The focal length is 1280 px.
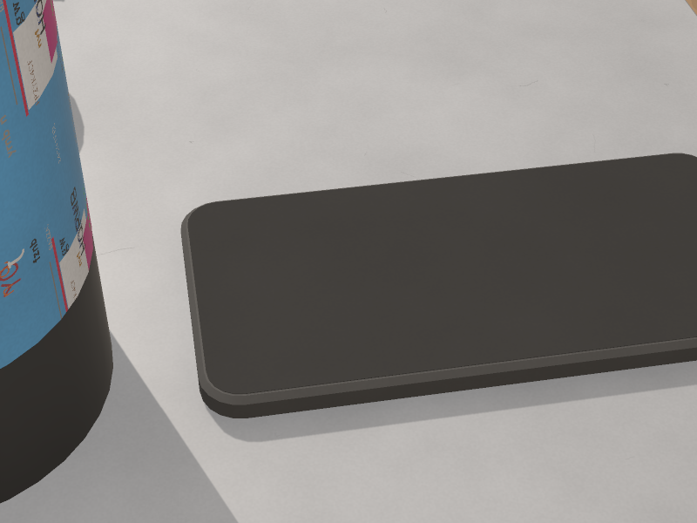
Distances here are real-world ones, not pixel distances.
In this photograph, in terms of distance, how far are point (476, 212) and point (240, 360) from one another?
82 millimetres

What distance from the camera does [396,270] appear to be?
13.02 inches

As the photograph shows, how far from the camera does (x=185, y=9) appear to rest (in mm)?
435

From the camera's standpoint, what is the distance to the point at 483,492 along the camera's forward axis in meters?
0.29

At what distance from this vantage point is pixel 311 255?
334 mm

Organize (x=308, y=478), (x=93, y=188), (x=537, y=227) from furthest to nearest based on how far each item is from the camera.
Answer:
1. (x=93, y=188)
2. (x=537, y=227)
3. (x=308, y=478)

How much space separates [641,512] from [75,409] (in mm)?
130

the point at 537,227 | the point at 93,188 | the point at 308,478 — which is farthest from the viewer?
the point at 93,188

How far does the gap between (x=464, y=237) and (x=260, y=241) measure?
0.179 ft

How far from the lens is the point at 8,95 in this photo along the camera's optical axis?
231 millimetres

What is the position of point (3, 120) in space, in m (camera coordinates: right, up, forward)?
(-0.063, 0.026, 0.232)

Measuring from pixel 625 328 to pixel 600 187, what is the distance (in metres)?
0.05

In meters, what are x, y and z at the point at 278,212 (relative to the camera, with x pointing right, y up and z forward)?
(-0.019, 0.013, 0.347)

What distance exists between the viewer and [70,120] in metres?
0.26

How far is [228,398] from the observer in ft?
0.98

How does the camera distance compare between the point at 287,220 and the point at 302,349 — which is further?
the point at 287,220

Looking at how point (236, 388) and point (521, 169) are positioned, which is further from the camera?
point (521, 169)

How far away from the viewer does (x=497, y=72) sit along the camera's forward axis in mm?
410

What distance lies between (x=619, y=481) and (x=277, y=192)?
0.428 feet

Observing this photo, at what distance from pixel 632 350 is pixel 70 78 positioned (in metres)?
0.20

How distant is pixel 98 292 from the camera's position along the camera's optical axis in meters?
0.30

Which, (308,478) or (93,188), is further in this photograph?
(93,188)

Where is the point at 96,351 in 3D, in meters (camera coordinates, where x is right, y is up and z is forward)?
(-0.059, -0.021, 0.297)
